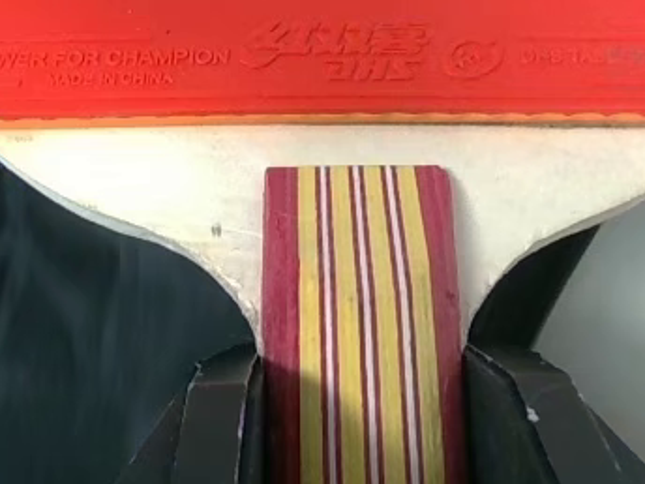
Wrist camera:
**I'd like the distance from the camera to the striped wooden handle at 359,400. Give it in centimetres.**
Estimated at 8.4 centimetres.

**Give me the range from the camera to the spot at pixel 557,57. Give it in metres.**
I'd say 0.111 metres.

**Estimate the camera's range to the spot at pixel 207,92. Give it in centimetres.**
Around 10.7 centimetres.

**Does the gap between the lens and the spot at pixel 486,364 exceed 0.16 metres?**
no

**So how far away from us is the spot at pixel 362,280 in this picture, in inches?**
Its depth is about 3.6 inches.

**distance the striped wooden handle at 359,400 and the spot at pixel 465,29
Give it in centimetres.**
5.9 centimetres or so.

